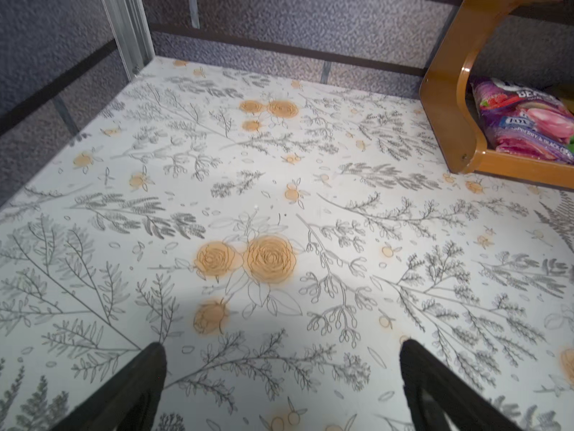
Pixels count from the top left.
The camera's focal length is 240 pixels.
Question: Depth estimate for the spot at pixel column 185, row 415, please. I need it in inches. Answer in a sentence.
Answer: The camera is 4.9 inches from the spot at pixel column 185, row 415.

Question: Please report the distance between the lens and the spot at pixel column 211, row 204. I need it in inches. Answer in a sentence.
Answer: That's 8.1 inches.

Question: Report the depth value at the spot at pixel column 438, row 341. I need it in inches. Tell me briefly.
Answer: Roughly 6.5 inches from the viewpoint.

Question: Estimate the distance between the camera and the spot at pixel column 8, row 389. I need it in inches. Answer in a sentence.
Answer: I'd estimate 4.6 inches.

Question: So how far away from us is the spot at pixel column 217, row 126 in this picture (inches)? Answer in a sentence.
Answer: It's 10.6 inches away.

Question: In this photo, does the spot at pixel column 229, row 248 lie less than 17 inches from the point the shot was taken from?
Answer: Yes.

